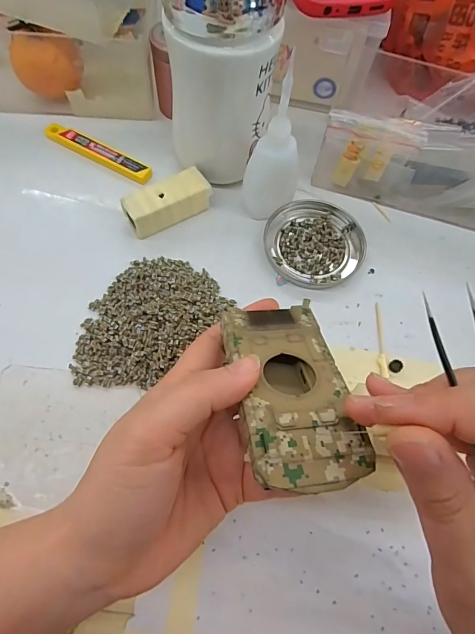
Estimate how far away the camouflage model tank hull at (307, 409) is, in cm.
18.5
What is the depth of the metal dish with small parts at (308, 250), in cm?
32.0
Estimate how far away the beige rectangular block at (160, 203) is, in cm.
31.3
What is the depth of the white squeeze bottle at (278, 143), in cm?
28.1
